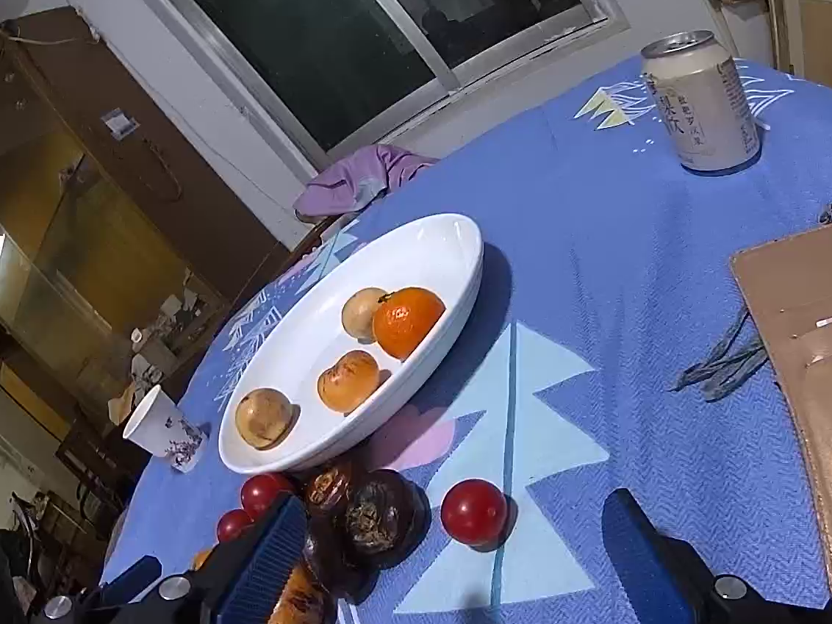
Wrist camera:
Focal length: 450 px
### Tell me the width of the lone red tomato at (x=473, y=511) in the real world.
2.8 cm

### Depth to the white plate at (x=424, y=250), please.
37.1 cm

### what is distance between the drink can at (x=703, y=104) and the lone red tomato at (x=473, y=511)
26.3 cm

